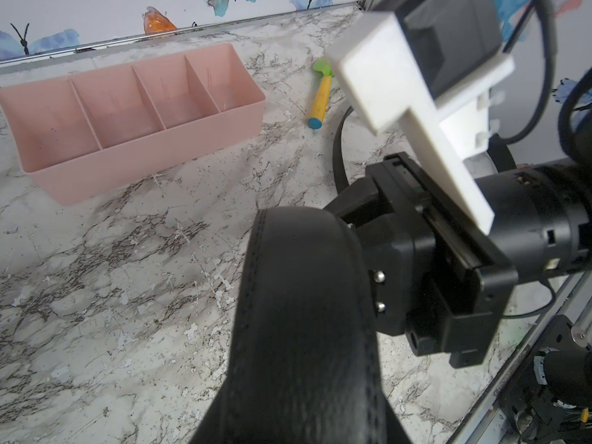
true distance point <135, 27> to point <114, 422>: 0.560 m
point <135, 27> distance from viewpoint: 0.463 m
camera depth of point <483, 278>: 0.090 m
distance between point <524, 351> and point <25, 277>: 0.656 m
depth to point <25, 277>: 0.283 m
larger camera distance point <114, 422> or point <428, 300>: point <114, 422>
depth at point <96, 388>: 0.265 m
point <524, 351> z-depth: 0.400 m
